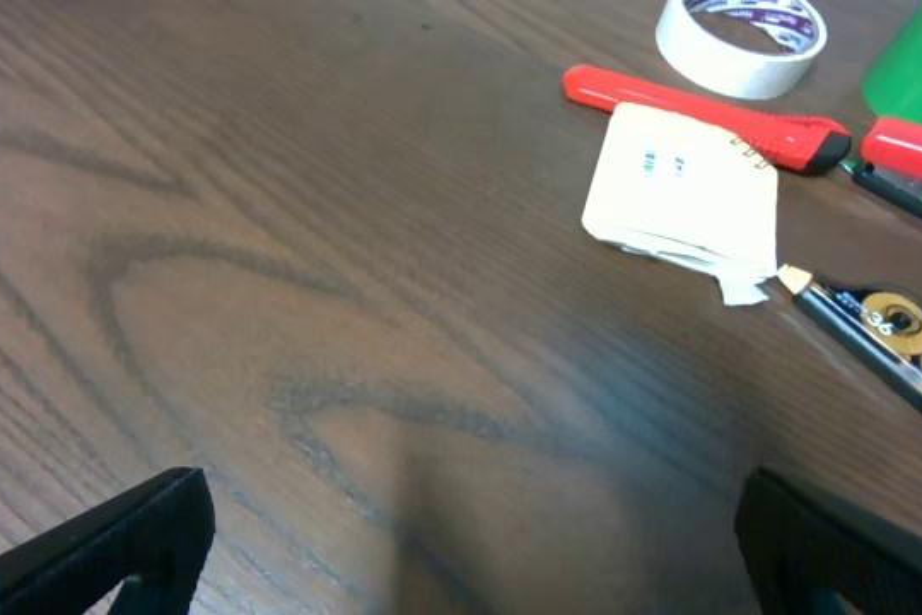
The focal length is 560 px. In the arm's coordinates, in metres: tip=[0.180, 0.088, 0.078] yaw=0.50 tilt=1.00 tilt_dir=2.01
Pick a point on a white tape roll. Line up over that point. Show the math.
White tape roll: at (743, 74)
Spot straight below the gripper: (442, 574)
Offset right in the image: about 0.150 m
Offset up in the image: about 0.244 m
Image right, in the arm's axes = (cos(yaw), sin(yaw)) = (cos(0.50), sin(0.50)) = (0.878, 0.479)
Image up, in the arm's axes = (-sin(yaw), cos(yaw)) = (-0.479, 0.878)
Move = offset right * image right + offset up * image up = 0.150 * (0.878, 0.479) + 0.244 * (-0.479, 0.878) = (0.015, 0.286) m
Goal = tip + move = (0.180, 0.088) + (0.015, 0.286) = (0.195, 0.374) m
Length of the move = sqrt(0.015^2 + 0.286^2) = 0.286 m
Lined up before the move (within 0.02 m)? 0.286 >= 0.02, so no
